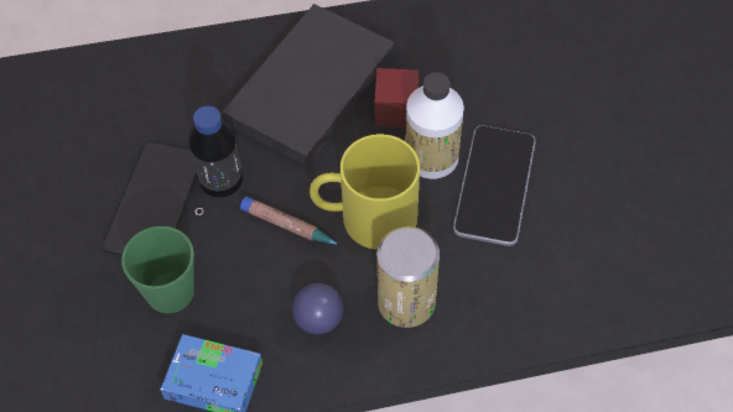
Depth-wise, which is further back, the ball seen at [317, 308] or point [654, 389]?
Farther: point [654, 389]
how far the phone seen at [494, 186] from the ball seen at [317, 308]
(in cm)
Approximately 28 centimeters.
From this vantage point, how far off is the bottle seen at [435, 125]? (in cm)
Roughly 131 centimeters from the viewpoint.
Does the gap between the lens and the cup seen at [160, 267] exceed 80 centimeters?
yes
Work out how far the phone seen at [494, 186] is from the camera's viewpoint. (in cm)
Roughly 138 centimeters.
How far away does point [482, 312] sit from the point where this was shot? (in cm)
The depth is 131 centimeters.
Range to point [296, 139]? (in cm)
It's 140 centimeters away.
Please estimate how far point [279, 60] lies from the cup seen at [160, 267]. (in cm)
Approximately 32 centimeters.
